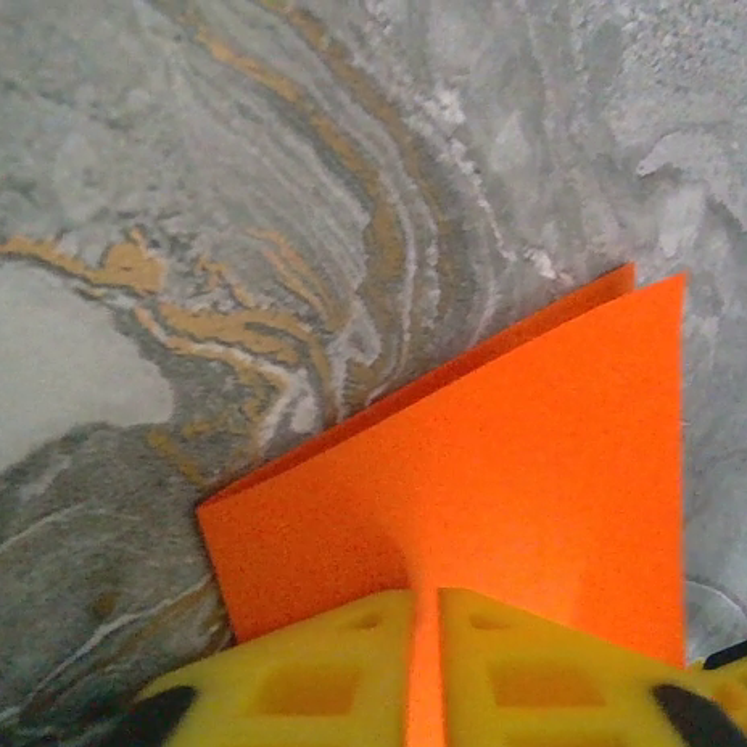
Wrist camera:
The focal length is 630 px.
the orange paper sheet seen at (519, 482) left or right of hand: right
EE vertical move in image to aim at the orange paper sheet seen at (519, 482): up
